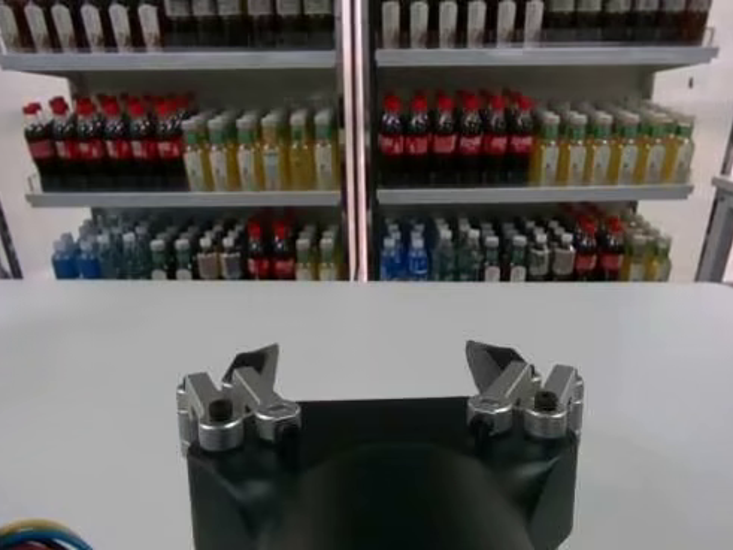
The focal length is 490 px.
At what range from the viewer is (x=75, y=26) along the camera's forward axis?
1.276 metres

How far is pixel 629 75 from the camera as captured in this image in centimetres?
149.7

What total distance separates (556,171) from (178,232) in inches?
45.07

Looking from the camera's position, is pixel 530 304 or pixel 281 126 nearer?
pixel 530 304

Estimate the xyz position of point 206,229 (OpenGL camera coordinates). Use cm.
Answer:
(-51.6, 14.7, -160.6)

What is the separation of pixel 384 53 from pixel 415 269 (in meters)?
0.583

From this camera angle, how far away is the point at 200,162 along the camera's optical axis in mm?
1366

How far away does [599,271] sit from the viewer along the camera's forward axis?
1372 millimetres

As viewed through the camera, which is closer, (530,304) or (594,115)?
(530,304)

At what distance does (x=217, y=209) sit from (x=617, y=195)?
3.980 ft

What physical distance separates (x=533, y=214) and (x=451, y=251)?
1.183 feet

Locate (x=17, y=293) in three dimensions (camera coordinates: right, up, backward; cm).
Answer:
(-40.0, -2.1, -57.2)

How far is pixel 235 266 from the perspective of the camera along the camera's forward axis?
1.451m

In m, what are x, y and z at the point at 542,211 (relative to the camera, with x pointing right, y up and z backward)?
(0.569, 0.204, -1.553)

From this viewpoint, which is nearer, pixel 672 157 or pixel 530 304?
pixel 530 304

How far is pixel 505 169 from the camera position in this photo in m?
1.347

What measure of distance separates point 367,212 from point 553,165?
1.707 feet

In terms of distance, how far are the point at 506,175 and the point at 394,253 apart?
1.253ft

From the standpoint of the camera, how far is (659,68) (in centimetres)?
141.0

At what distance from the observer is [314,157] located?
1.358 m

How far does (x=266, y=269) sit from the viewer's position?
145.3cm
